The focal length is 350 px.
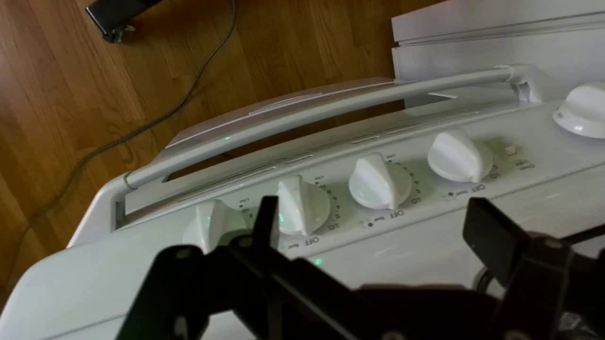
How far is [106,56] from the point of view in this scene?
1.012 meters

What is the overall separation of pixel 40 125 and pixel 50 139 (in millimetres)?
47

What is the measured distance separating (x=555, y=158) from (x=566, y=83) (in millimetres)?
321

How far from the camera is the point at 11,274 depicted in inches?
45.92

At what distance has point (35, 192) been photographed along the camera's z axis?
1099 millimetres

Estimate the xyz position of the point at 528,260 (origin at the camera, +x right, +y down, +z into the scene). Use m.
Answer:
(0.063, 0.026, 0.099)

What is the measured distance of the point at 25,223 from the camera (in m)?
1.124

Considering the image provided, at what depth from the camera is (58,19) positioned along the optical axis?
968 mm

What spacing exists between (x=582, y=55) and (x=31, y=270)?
0.691 meters

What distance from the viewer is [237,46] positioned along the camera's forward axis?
3.467 feet

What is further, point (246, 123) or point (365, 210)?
point (246, 123)

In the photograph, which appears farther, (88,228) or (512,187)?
(88,228)

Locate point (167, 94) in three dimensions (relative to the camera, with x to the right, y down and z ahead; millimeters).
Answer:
(-424, -237, 1066)

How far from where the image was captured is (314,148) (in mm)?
404

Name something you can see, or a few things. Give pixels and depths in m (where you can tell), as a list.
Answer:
- oven handle bar (331, 110): 0.359 m
- cable (156, 120)

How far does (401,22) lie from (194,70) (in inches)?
24.75

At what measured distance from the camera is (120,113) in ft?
3.489

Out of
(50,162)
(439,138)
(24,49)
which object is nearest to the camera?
(439,138)
